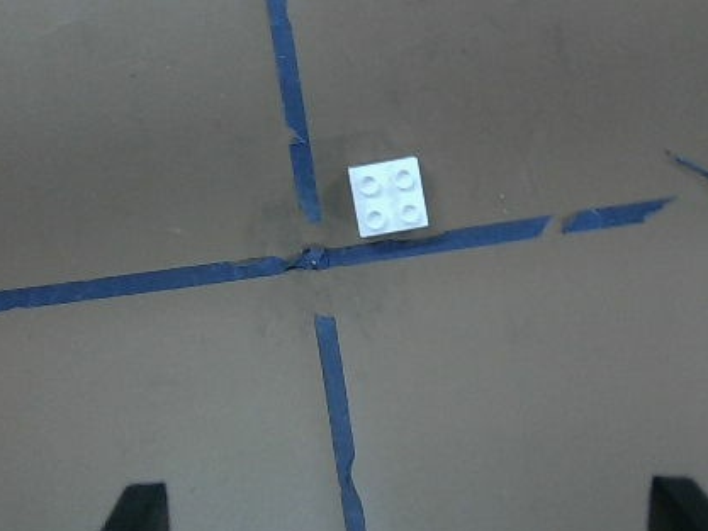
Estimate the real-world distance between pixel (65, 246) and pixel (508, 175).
21.7 cm
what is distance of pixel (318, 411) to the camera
39.4 cm
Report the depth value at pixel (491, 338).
38.5 cm
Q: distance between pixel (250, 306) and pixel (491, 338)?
11.8 cm
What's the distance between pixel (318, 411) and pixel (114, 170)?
15.4 cm
